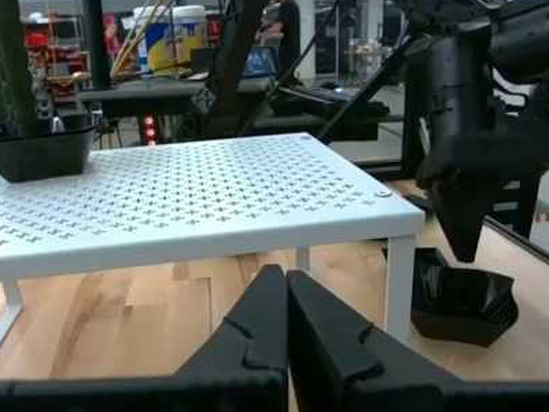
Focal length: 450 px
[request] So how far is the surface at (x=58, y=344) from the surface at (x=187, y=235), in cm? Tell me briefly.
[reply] My estimate is 25.3 centimeters.
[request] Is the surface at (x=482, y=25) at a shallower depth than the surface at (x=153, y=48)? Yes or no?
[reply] Yes.
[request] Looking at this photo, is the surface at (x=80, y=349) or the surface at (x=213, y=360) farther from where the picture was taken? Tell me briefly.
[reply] The surface at (x=80, y=349) lies farther out.
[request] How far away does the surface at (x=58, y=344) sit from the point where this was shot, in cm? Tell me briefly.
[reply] It's about 38.8 centimeters away.
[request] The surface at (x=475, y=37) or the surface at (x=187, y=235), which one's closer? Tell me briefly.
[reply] The surface at (x=187, y=235) is in front.
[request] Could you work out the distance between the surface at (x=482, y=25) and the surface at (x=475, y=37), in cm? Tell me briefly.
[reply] ~1.2 centimeters
